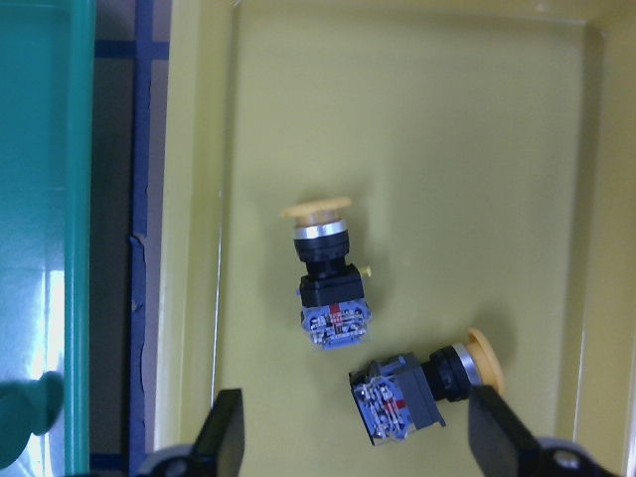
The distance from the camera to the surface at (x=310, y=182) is 10.3 in.
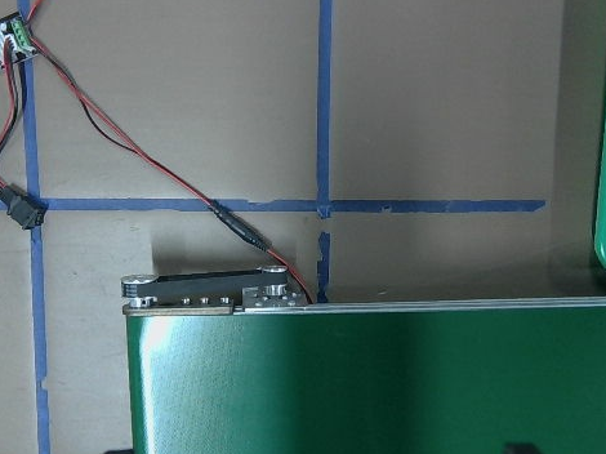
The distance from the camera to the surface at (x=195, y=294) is 17.3 in.
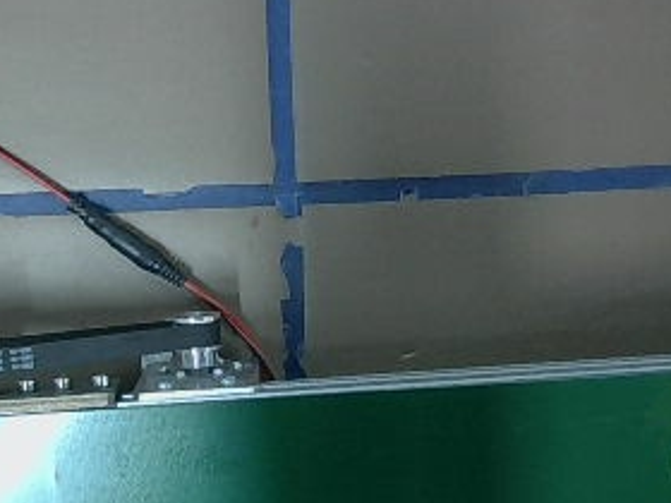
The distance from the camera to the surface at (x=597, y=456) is 17.0 in.
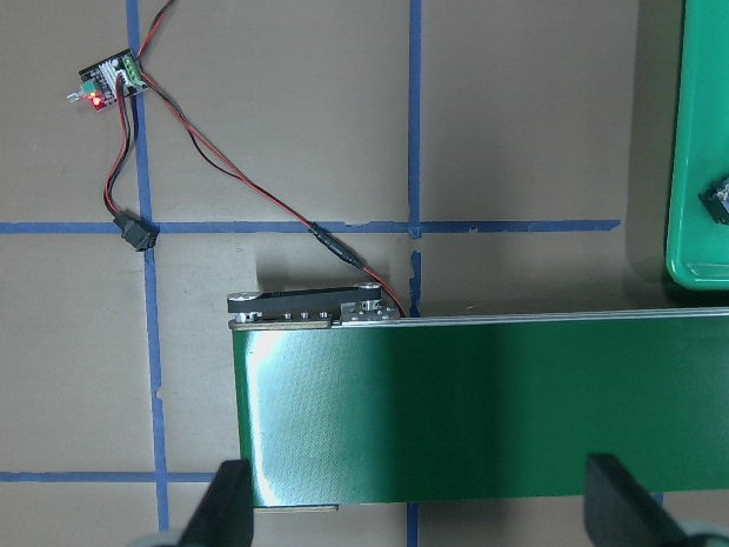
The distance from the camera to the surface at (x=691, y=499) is 20.6 in.
